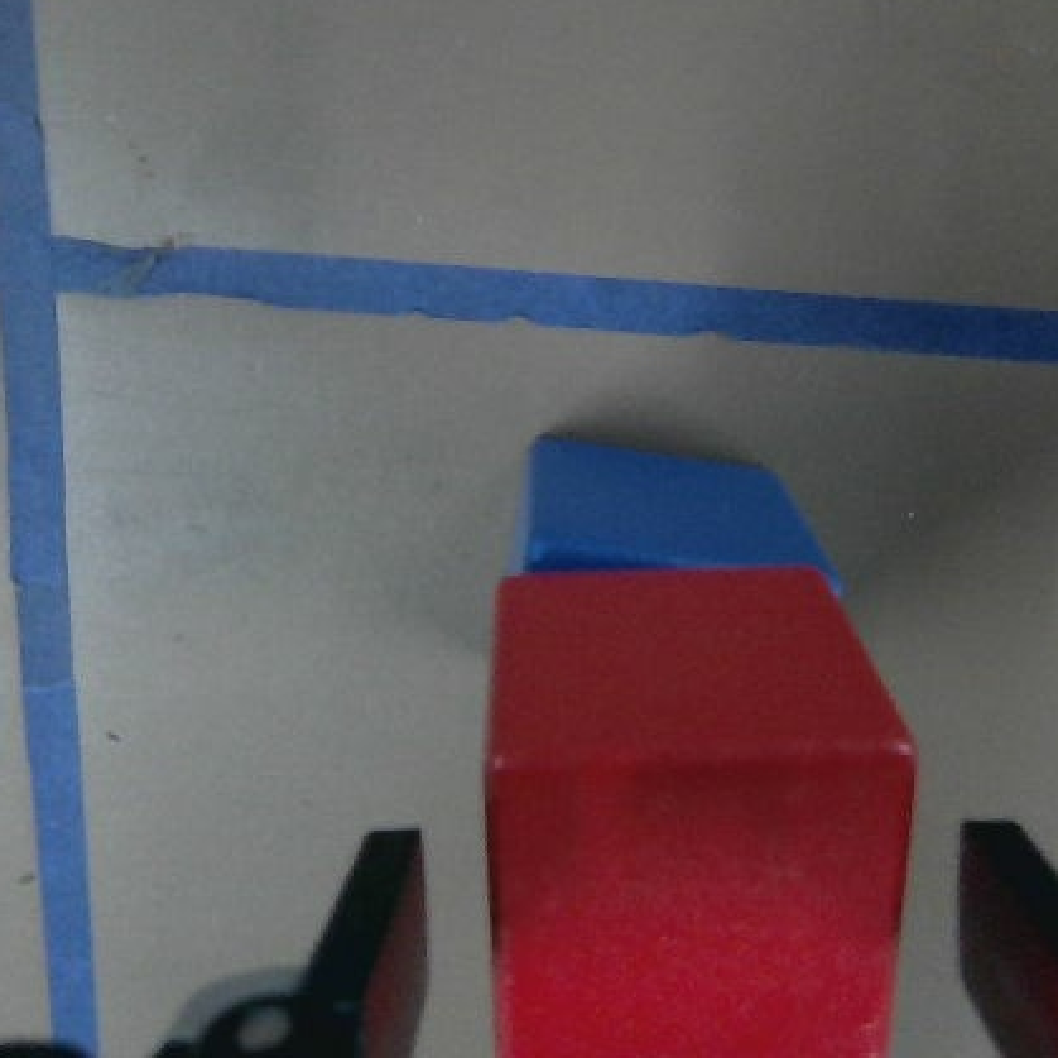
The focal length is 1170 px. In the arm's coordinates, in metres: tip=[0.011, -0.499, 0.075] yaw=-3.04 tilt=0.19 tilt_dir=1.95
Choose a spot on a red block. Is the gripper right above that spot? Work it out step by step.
Red block: at (700, 786)
Going straight down, the gripper lands at: (690, 882)
Offset right in the picture: about -0.002 m
Offset up in the picture: about 0.032 m
Picture right, in the arm's axes = (cos(yaw), sin(yaw)) = (cos(-3.04), sin(-3.04)) = (-0.995, -0.101)
Picture up, in the arm's axes = (-sin(yaw), cos(yaw)) = (0.101, -0.995)
Move = offset right * picture right + offset up * picture up = -0.002 * (-0.995, -0.101) + 0.032 * (0.101, -0.995) = (0.005, -0.032) m
New position = tip + move = (0.011, -0.499) + (0.005, -0.032) = (0.016, -0.531) m
Distance to move = sqrt(0.005^2 + (-0.032)^2) = 0.032 m
Lined up (within 0.02 m)? 0.032 >= 0.02, so no
